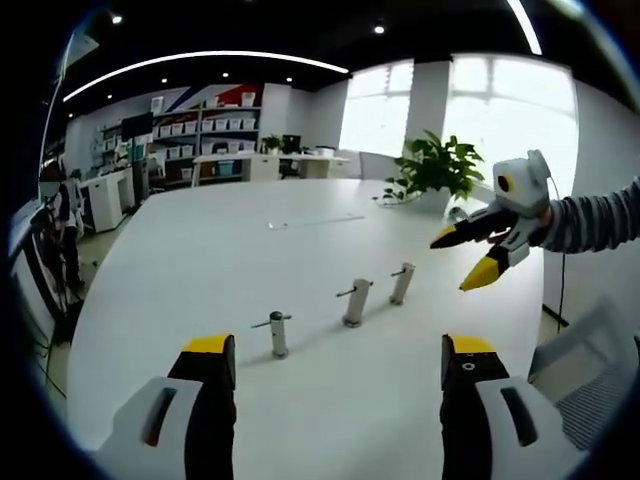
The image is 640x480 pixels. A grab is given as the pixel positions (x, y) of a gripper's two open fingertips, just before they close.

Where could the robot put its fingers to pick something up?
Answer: [[245, 325], [313, 341]]

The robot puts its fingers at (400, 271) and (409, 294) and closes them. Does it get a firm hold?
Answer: Yes

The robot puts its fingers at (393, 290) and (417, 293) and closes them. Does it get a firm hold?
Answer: No

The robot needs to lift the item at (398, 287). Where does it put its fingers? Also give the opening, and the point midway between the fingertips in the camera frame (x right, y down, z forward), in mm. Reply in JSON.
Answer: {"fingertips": [[391, 281], [413, 283]], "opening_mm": 36, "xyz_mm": [102, 55, 299]}

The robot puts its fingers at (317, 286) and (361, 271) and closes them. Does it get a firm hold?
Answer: No

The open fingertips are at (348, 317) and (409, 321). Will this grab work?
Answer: No

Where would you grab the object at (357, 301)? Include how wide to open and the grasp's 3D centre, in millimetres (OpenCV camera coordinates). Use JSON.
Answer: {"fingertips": [[339, 301], [374, 302]], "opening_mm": 45, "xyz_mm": [29, 69, 251]}

